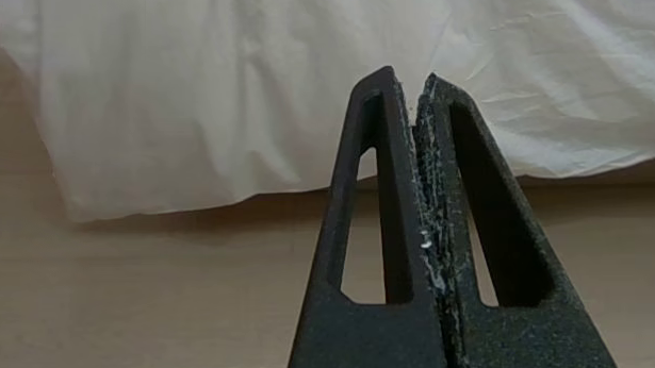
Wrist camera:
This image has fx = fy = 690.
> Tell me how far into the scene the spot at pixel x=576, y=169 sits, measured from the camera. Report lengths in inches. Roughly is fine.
Roughly 34 inches.
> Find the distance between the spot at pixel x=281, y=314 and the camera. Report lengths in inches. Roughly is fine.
It's 37 inches away.
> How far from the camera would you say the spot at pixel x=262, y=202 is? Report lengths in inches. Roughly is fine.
Depth: 43 inches.
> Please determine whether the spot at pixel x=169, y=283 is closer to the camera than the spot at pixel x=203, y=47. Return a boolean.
false
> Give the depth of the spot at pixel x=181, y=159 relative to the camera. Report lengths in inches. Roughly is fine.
35 inches, roughly.
